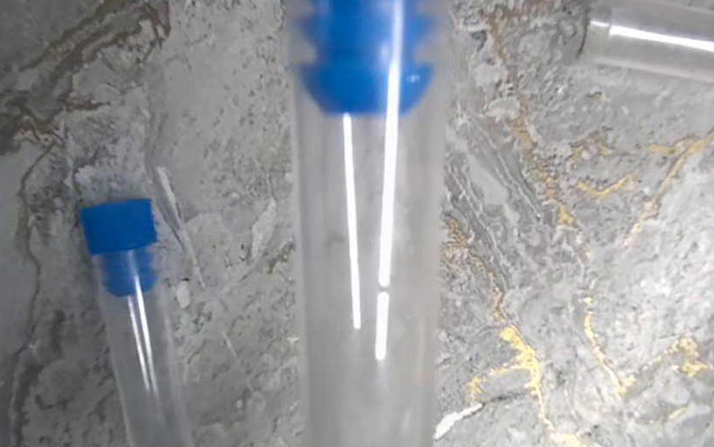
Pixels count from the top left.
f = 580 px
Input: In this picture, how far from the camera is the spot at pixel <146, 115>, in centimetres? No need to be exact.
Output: 15 centimetres
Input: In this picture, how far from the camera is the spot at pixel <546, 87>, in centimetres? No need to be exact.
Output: 15 centimetres
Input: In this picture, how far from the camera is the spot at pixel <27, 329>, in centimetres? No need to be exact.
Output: 15 centimetres
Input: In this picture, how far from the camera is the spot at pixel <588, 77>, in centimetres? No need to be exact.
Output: 15 centimetres
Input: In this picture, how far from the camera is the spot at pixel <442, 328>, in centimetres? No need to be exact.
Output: 15 centimetres
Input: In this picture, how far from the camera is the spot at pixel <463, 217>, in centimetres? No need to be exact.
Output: 15 centimetres
